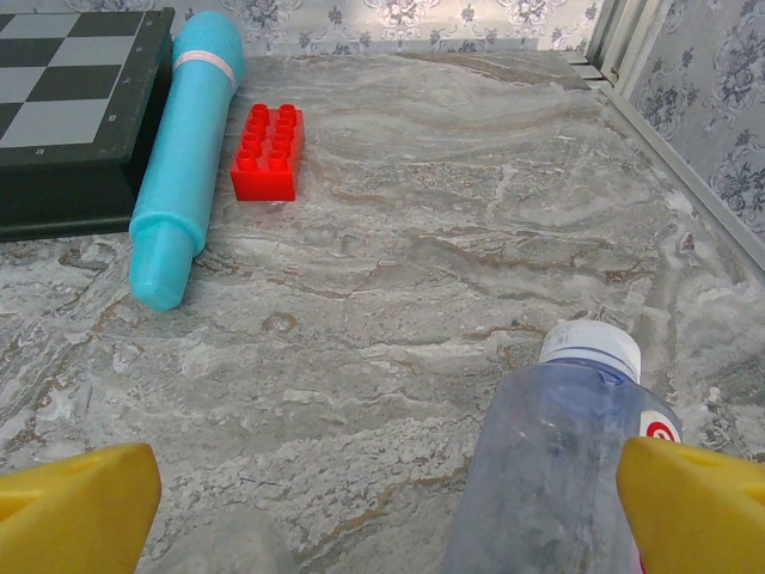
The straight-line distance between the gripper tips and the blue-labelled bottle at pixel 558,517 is six centimetres.
